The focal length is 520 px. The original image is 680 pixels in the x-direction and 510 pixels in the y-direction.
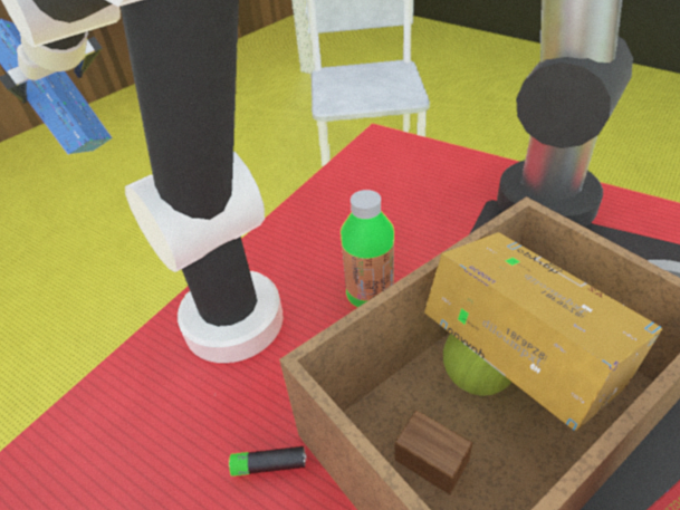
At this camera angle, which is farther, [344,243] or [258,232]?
[258,232]

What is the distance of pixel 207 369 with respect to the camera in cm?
54.8

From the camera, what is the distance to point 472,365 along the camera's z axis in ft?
1.499

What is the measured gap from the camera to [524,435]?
0.467 m

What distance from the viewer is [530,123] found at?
58.8 centimetres

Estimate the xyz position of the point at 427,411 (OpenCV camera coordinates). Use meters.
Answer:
(0.082, 0.147, 0.491)

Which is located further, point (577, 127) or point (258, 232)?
point (258, 232)

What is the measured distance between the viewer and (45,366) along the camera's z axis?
174.5cm

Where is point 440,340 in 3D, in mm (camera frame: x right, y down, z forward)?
(105, 90, 549)

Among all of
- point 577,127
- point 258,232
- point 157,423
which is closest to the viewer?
point 157,423

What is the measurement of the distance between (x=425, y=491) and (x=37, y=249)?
2225mm

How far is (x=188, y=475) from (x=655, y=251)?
57.3cm

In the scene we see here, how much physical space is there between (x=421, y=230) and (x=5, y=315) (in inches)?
72.95

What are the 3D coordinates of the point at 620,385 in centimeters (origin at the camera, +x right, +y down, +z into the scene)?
(20.7, 9.6, 38.6)

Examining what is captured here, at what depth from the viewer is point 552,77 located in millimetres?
544

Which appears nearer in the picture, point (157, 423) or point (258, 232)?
point (157, 423)

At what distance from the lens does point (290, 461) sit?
453 mm

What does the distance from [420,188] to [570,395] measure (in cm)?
43.7

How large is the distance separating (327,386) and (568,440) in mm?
218

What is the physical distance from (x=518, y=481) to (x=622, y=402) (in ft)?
0.432

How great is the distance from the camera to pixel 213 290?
1.661 ft

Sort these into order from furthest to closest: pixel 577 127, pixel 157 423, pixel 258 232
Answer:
pixel 258 232, pixel 577 127, pixel 157 423

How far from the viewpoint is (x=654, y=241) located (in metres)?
0.637
